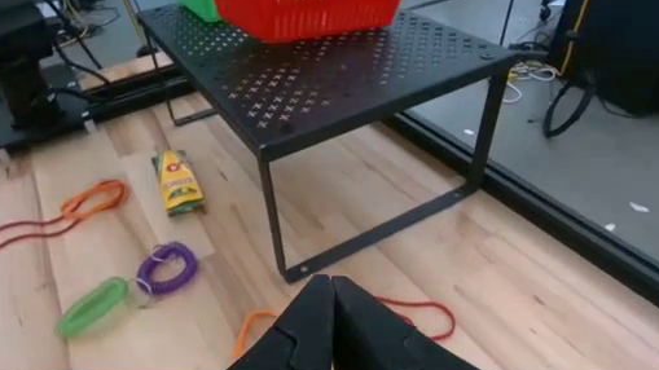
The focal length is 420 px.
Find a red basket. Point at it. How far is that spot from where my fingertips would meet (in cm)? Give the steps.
Where the fingertips would meet: pixel (338, 292), depth: about 10.9 cm
Red basket: pixel (284, 12), depth: about 32.9 cm
Forward = object depth - fingertip depth = 32.9 - 10.9 = 22.0 cm
Right of the fingertips: about -2.1 cm
Down from the fingertips: about -18.3 cm
Straight-line distance = sqrt(forward^2 + right^2 + down^2) = sqrt(22.0^2 + (-2.1)^2 + (-18.3)^2) = 28.7 cm
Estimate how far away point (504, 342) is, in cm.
29.4
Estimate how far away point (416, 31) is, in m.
0.355
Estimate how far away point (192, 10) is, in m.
0.433
